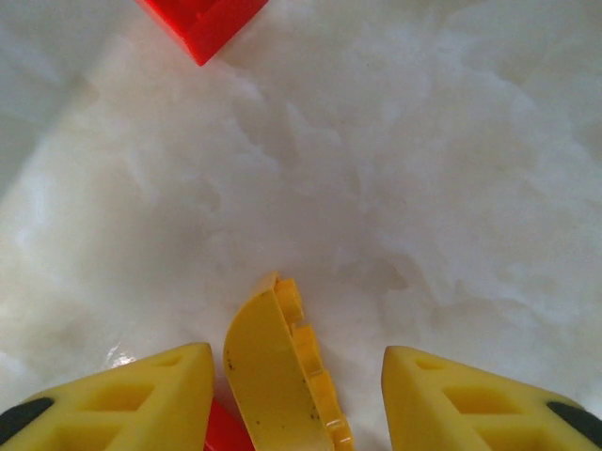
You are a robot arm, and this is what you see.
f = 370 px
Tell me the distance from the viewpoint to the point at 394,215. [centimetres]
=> It's roughly 12.5 centimetres from the lens.
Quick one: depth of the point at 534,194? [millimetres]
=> Approximately 125 millimetres.
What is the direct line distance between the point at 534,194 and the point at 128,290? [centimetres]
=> It's about 14.2 centimetres.
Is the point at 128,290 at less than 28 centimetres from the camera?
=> yep
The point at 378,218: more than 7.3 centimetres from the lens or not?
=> yep
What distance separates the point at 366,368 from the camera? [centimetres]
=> About 12.7 centimetres.
